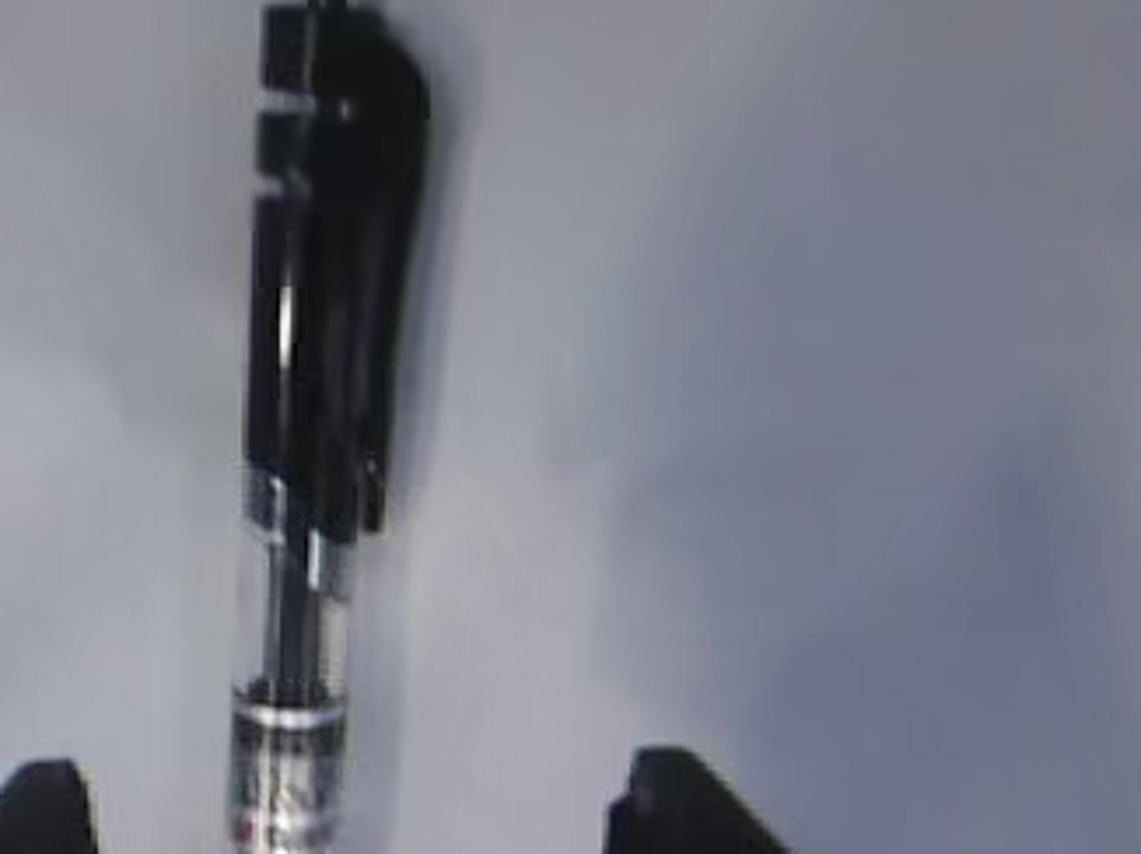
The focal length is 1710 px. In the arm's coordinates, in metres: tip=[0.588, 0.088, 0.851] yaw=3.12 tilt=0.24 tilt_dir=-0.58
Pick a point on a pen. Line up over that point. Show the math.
Pen: at (306, 726)
Where the gripper would land: (440, 531)
Error right in the image ≈ -0.012 m
Error up in the image ≈ -0.017 m
Image right, in the arm's axes = (cos(yaw), sin(yaw)) = (cos(3.12), sin(3.12)) = (-1.000, 0.022)
Image up, in the arm's axes = (-sin(yaw), cos(yaw)) = (-0.022, -1.000)
Move = error right × image right + error up × image up = -0.012 × (-1.000, 0.022) + (-0.017) × (-0.022, -1.000) = (0.012, 0.017) m
New position = tip + move = (0.588, 0.088) + (0.012, 0.017) = (0.600, 0.105) m
Distance to move = √(0.012² + 0.017²) = 0.021 m
Lined up before the move (within 0.02 m)? 0.021 ≥ 0.02, so no
